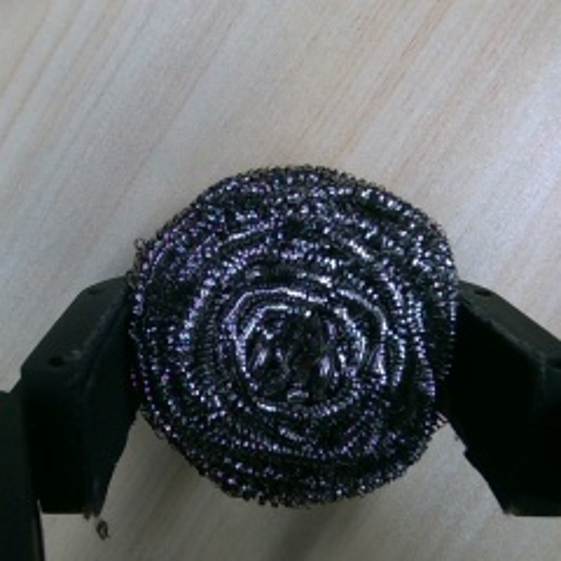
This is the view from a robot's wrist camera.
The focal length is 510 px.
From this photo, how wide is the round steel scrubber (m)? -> 0.053 metres.
